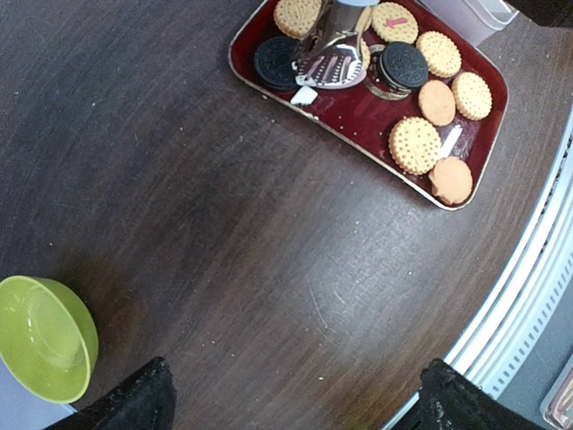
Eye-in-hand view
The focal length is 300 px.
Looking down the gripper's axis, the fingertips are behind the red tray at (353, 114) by 18.6 centimetres.
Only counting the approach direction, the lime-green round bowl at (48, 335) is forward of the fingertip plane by 7.7 centimetres.
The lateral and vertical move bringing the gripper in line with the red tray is 4.5 centimetres to the right and 7.3 centimetres up.
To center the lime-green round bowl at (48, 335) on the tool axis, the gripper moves 23.1 centimetres to the left and 9.1 centimetres down.
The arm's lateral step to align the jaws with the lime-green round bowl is 23.1 centimetres to the left.
